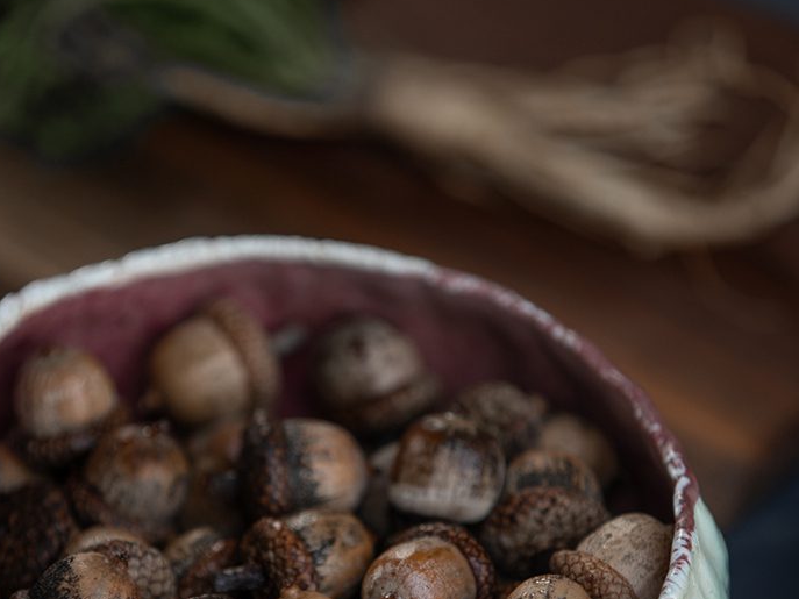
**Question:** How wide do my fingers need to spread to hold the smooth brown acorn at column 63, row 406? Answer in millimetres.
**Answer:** Roughly 18 mm.

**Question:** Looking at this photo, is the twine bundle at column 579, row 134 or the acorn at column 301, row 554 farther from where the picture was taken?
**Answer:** the twine bundle

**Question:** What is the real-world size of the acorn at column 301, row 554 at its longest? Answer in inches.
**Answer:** 1.0 in.

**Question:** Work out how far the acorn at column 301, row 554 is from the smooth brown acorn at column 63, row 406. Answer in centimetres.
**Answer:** My estimate is 5.3 cm.

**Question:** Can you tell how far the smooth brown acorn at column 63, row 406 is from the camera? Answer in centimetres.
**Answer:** About 37.0 cm from the camera.

